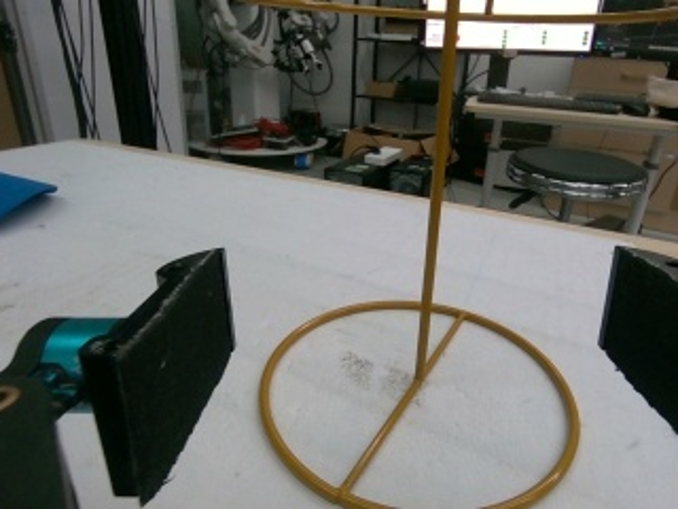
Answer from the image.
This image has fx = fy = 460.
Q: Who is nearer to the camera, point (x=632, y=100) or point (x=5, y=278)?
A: point (x=5, y=278)
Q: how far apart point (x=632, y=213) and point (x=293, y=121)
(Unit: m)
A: 2.48
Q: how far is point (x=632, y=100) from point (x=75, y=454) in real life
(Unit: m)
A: 1.75
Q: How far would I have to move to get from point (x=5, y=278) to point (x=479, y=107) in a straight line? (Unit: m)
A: 1.33
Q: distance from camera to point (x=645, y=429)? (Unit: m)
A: 0.21
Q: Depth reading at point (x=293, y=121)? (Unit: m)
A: 3.38
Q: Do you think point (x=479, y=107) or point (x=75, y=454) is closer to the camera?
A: point (x=75, y=454)
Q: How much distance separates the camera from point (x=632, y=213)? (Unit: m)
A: 1.41
